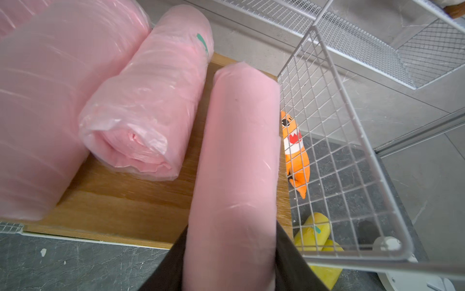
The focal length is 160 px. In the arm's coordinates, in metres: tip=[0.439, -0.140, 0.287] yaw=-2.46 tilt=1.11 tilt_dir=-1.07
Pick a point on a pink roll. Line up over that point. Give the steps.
Pink roll: pixel (138, 115)
Going straight down, the gripper lands at: (232, 231)
Gap right in the image ≈ -0.058 m
Gap up in the image ≈ 0.039 m
Image right, in the arm's axes = (cos(yaw), sin(yaw)) = (cos(-2.46), sin(-2.46)) = (-0.777, -0.630)
Image up, in the arm's axes = (-sin(yaw), cos(yaw)) = (0.630, -0.777)
Move = gap right × image right + gap up × image up = -0.058 × (-0.777, -0.630) + 0.039 × (0.630, -0.777) = (0.070, 0.006) m
New position = tip + move = (0.439, -0.140) + (0.070, 0.006) = (0.509, -0.134) m
Distance to move = √(0.070² + 0.006²) = 0.070 m
Lined up to begin with (within 0.02 m)? 0.070 ≥ 0.02, so no
